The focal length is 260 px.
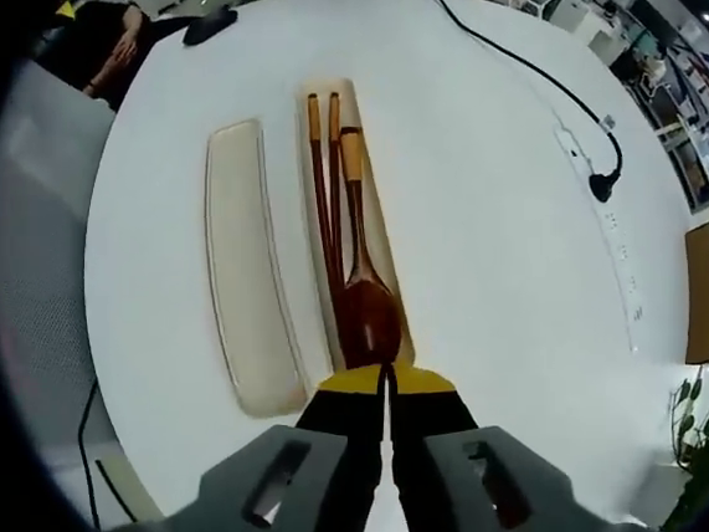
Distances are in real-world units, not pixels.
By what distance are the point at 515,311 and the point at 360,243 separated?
130mm

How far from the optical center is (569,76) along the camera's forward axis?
0.262 m

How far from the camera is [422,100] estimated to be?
21.4cm

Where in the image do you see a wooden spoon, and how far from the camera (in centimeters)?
(368,313), 15.1 centimeters

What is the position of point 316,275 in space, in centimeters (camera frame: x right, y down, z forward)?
(-2.6, 0.6, 17.7)

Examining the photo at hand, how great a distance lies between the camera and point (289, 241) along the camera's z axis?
18.1 centimetres

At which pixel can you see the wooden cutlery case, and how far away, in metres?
[388,251], 0.170 metres

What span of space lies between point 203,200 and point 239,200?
0.116ft

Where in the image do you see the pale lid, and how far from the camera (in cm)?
(248, 284), 17.3 cm

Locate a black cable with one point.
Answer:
[604, 187]

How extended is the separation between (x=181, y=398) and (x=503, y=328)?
254mm

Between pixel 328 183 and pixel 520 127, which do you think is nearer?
pixel 328 183

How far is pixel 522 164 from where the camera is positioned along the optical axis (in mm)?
203

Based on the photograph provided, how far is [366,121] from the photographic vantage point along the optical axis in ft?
0.672

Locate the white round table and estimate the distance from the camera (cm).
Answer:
[504, 243], 18.5 cm

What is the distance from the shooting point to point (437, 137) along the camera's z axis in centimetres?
20.4

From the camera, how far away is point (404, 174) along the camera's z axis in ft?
0.637

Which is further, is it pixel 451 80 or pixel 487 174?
pixel 451 80

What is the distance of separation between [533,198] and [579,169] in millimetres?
110

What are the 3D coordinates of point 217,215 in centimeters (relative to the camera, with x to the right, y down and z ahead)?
(-10.8, -3.7, 18.3)

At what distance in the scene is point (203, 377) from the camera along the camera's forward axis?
158 millimetres

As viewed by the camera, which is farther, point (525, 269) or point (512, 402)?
point (525, 269)
